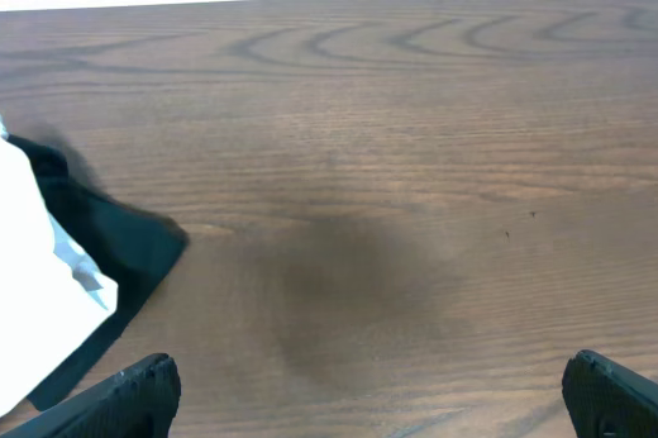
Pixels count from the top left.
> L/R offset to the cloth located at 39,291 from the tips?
left by 0.203 m
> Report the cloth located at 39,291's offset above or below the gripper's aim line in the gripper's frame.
down by 0.071 m
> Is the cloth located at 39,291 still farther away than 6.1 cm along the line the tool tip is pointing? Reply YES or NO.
YES
